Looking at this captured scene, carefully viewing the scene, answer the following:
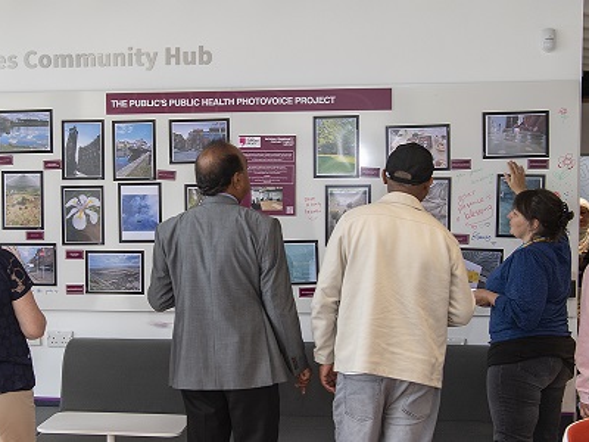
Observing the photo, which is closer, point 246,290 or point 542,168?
point 246,290

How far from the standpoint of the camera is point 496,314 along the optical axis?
3844mm

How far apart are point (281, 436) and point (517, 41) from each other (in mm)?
2346

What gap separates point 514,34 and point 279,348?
2288 millimetres

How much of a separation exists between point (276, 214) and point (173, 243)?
1430 millimetres

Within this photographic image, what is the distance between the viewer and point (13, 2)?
481 cm

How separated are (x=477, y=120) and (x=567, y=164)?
51 cm

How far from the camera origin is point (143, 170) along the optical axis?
4846 millimetres

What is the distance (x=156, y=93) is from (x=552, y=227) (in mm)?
2179

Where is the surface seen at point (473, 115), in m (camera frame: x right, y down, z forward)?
(0.92, -0.55, 4.75)

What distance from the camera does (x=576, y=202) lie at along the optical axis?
4774 mm

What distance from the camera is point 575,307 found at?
4.96 metres

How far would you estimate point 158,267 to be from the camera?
3518 mm

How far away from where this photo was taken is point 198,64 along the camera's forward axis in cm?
481

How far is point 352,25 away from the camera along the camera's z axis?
4.75m

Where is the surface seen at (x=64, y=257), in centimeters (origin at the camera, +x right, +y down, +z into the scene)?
(-128, 20, 491)

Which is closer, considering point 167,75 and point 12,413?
point 12,413

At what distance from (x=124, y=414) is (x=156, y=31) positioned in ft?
6.62

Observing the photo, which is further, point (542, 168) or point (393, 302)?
point (542, 168)

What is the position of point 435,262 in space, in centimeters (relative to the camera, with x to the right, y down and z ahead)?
(48, 15, 316)

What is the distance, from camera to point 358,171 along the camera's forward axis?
15.8ft
